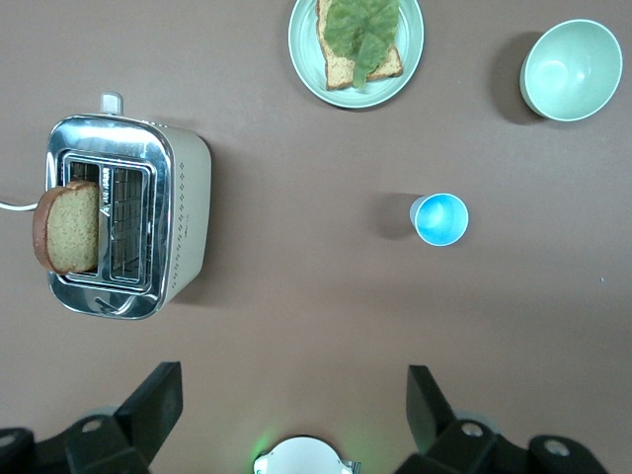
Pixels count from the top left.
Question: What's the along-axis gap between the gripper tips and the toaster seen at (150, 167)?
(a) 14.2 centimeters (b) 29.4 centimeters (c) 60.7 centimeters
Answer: (b)

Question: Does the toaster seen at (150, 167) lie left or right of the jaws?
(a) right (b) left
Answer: (b)

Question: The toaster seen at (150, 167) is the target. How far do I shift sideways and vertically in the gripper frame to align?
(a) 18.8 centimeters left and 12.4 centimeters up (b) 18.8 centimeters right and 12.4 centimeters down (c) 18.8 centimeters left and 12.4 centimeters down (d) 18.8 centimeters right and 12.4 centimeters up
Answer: (a)

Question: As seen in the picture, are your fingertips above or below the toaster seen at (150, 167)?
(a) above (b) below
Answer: (b)

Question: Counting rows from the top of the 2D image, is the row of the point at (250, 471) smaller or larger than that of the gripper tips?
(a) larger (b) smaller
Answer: (a)

